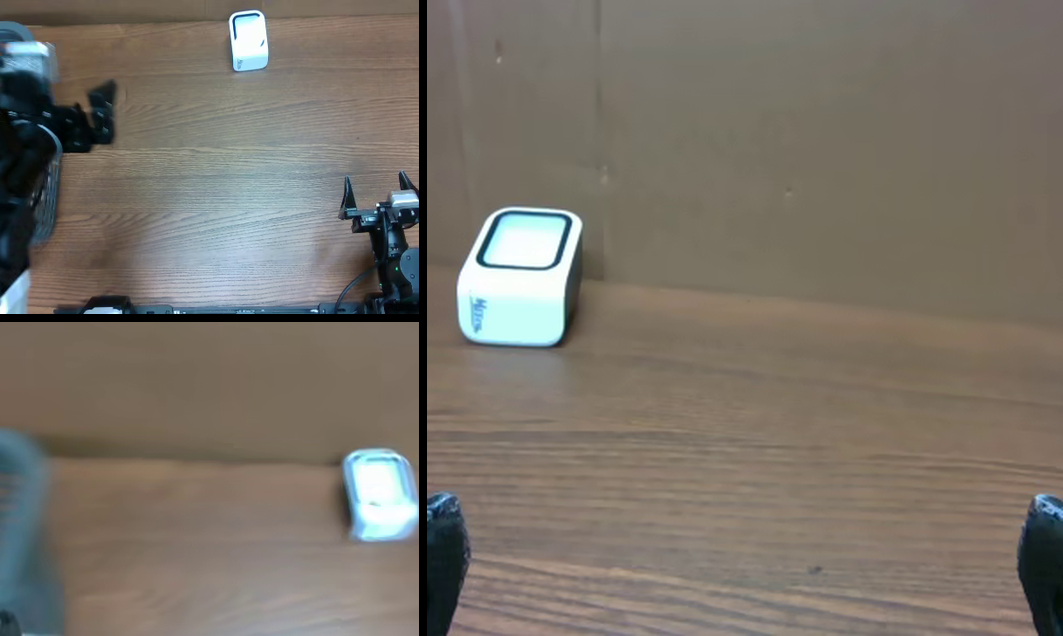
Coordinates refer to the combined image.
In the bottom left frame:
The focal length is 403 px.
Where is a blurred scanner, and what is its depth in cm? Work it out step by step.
Location: (379, 493)
Endpoints: (376, 448), (388, 539)
Size in the image = sqrt((388 - 376)^2 + (539 - 448)^2) = 92 px
Physical size ≈ 14.6 cm
Depth = focal length * physical size / size in the image = 403 * 14.6 / 92 = 64.0 cm
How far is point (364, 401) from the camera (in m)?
0.640
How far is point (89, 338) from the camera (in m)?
0.552
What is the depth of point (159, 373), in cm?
59.7
